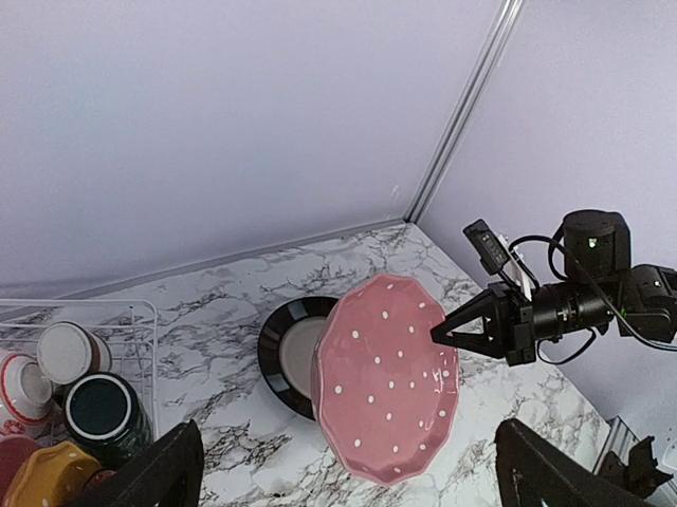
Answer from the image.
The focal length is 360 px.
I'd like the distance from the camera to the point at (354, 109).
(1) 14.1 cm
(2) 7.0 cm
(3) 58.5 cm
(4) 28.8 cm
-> (3) 58.5 cm
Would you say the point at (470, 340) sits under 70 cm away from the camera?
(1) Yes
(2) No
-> (1) Yes
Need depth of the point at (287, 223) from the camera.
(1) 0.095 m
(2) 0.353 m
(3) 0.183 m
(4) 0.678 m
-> (4) 0.678 m
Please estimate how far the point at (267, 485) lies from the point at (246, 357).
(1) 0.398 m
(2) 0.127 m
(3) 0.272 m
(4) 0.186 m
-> (4) 0.186 m
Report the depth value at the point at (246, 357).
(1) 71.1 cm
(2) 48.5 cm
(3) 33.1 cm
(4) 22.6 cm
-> (2) 48.5 cm
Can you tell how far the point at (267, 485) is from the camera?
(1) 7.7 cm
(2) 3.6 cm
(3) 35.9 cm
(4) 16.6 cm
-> (3) 35.9 cm
